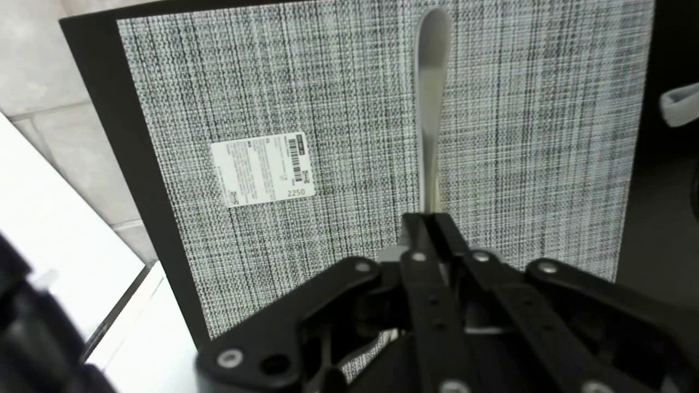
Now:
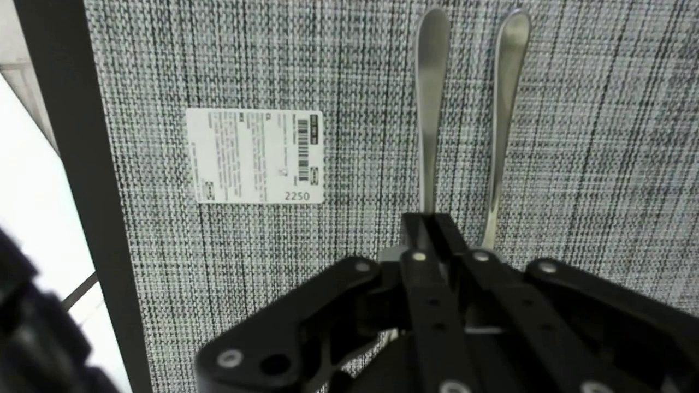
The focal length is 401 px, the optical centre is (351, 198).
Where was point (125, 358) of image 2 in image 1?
[190, 327]
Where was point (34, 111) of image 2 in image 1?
[50, 152]
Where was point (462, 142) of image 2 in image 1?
[405, 137]
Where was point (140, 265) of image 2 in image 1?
[193, 258]
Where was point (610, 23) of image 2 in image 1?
[492, 41]
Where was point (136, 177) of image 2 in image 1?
[183, 196]
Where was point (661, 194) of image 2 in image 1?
[557, 152]
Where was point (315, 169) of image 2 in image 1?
[306, 172]
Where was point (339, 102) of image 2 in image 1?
[314, 123]
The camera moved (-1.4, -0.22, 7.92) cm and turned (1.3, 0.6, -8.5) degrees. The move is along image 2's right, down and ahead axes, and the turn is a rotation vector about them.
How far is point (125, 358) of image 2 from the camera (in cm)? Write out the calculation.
In image 1: (190, 327)
Lens distortion: small
Corrected for the turn = (190, 327) rotated by (-1.3, -0.6, 8.5) degrees = (166, 312)
Parallax in y = 312 − 358 = -46 px
Pixels from centre = 312 − 198 = 114 px
Depth = (focal length × move down − pixels from centre × move ahead) / parallax = (401 × (-0.22) − 114 × 7.92) / (-46) = (-88.22 − 902.88) / (-46) = -991.1 / (-46) = 21.5 cm
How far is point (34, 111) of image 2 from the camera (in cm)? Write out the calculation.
In image 1: (50, 152)
Lens distortion: small
Corrected for the turn = (50, 152) rotated by (-1.3, -0.6, 8.5) degrees = (54, 116)
Parallax in x = 54 − 34 = 20 px
Pixels from centre = 54 − 351 = -297 px
Depth = (focal length × move right − pixels from centre × move ahead) / parallax = (401 × (-1.4) − (-297) × 7.92) / 20 = (-561.4 − (-2352.24)) / 20 = 1790.84 / 20 = 89.5 cm
